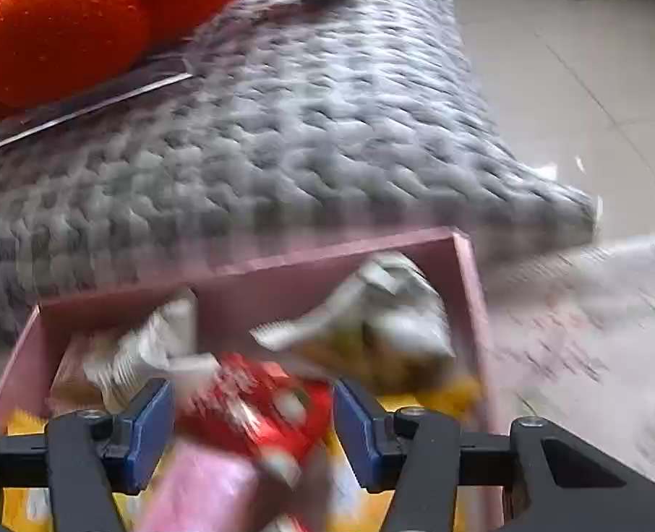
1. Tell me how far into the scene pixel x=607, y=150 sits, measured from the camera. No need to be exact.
0.84 m
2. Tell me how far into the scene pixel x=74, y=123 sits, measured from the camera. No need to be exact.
0.40 m
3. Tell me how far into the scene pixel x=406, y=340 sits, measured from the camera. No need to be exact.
0.21 m
